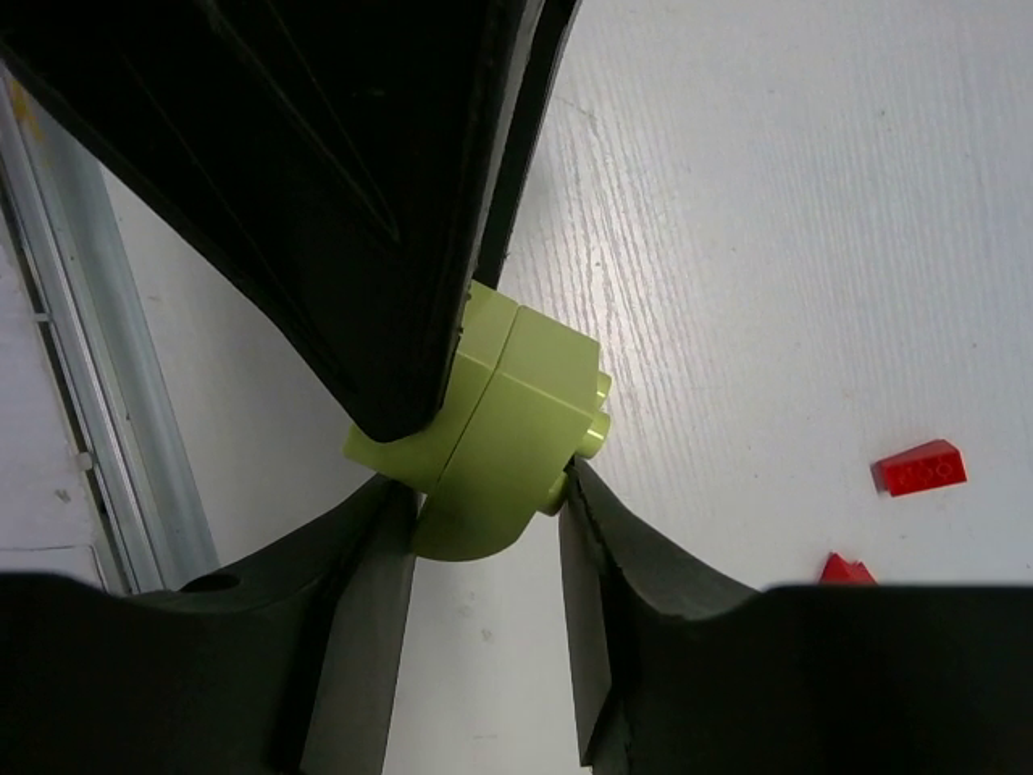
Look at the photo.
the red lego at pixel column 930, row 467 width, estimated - 19 mm
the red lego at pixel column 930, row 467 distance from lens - 289 mm
